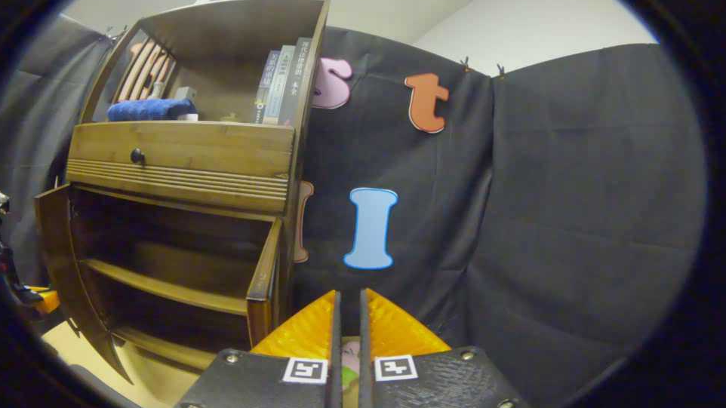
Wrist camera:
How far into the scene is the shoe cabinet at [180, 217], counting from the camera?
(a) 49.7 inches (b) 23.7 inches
(b) 23.7 inches
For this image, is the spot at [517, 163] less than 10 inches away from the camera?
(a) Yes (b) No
(b) No
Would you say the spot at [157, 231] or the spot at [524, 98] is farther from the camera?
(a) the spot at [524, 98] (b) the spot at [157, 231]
(a) the spot at [524, 98]
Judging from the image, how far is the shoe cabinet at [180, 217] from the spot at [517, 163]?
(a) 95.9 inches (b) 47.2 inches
(b) 47.2 inches
